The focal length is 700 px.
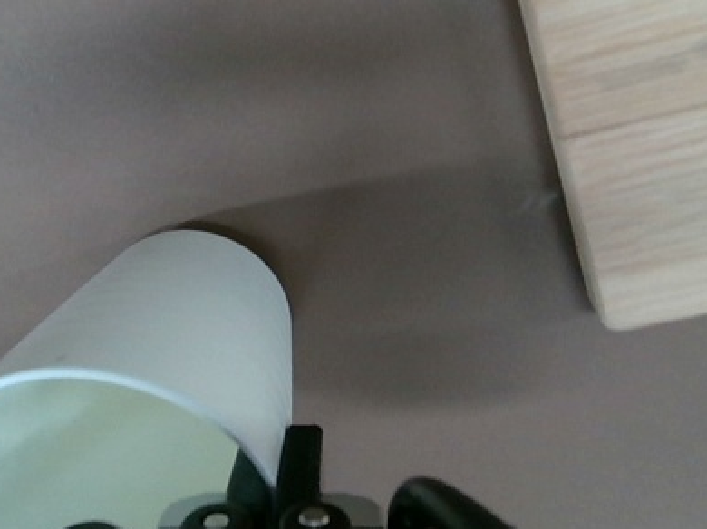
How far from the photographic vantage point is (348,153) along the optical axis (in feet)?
0.619

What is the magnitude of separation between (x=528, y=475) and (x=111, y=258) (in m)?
0.145

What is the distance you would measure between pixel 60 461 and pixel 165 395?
6.8 centimetres

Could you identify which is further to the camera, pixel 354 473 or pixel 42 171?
pixel 354 473

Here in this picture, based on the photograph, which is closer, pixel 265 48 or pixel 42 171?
pixel 265 48

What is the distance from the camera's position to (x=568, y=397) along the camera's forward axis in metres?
0.214

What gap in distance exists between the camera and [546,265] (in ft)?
0.647

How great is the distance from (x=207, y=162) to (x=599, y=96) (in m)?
0.104

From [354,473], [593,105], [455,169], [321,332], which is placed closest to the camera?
[593,105]

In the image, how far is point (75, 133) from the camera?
193 mm

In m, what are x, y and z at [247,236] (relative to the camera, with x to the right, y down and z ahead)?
(-0.031, -0.008, 0.202)

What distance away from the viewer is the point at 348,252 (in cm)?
20.1

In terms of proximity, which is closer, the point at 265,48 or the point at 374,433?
the point at 265,48

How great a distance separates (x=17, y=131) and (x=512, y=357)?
15.8 cm

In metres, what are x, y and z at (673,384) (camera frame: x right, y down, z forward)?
(0.092, 0.034, 0.209)

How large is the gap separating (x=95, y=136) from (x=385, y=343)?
10.3 cm

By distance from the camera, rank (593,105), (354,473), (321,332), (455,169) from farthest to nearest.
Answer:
(354,473) → (321,332) → (455,169) → (593,105)

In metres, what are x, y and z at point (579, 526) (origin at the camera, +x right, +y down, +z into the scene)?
(0.072, 0.083, 0.233)

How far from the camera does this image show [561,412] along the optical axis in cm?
21.6

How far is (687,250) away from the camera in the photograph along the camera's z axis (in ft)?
0.584

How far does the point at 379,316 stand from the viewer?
0.209 m

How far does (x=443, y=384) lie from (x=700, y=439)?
3.04 inches

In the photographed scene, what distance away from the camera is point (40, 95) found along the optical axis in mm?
190
